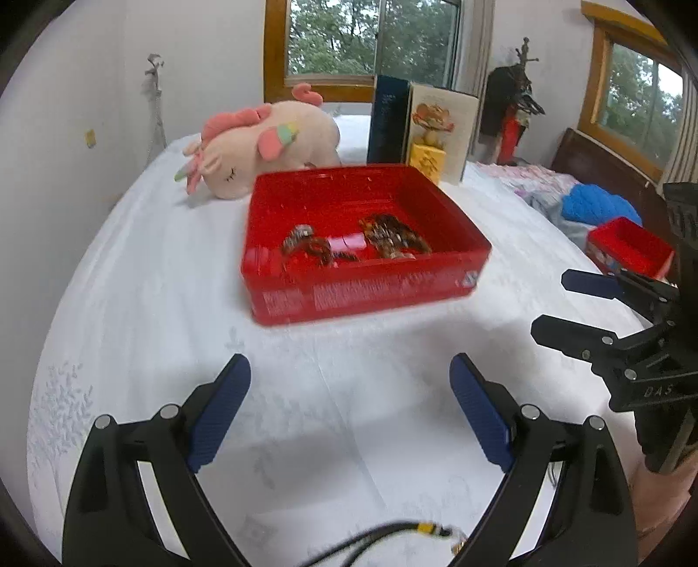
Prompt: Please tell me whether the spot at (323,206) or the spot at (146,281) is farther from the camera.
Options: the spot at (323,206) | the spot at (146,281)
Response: the spot at (323,206)

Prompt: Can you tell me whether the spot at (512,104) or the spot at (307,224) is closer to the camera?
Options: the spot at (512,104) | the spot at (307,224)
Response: the spot at (307,224)

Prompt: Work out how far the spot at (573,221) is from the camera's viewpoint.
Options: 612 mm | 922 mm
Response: 612 mm

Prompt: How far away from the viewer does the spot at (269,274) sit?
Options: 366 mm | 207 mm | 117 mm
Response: 207 mm

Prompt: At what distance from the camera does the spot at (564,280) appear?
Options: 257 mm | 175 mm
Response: 175 mm

